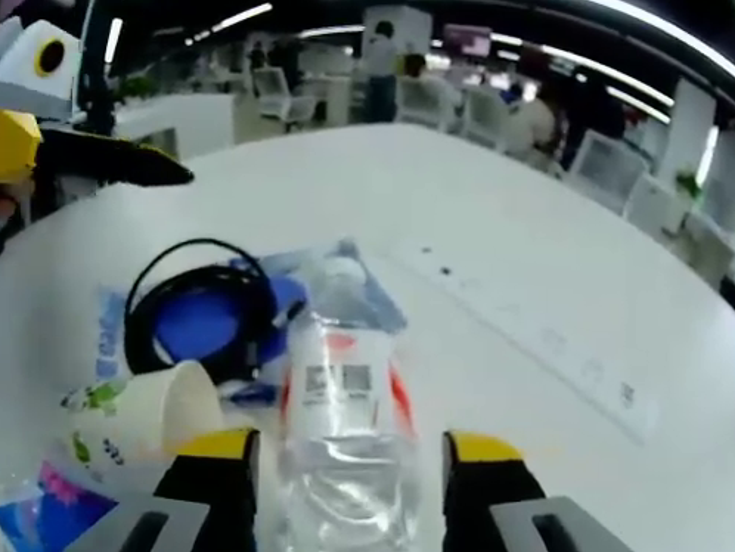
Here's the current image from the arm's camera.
the paper cup at pixel 155,408 depth from viewpoint:
8.4 cm
the blue plastic bag at pixel 111,334 depth from viewpoint:
15.6 cm
the spot at pixel 135,273 depth from viewpoint:
22.9 cm
the spot at pixel 301,31 depth from viewpoint:
396.0 cm
the spot at pixel 591,207 depth from viewpoint:
52.5 cm
the spot at pixel 309,140 depth from viewpoint:
59.3 cm
nearer the camera, the spot at pixel 124,229 or the spot at pixel 610,343:
the spot at pixel 610,343
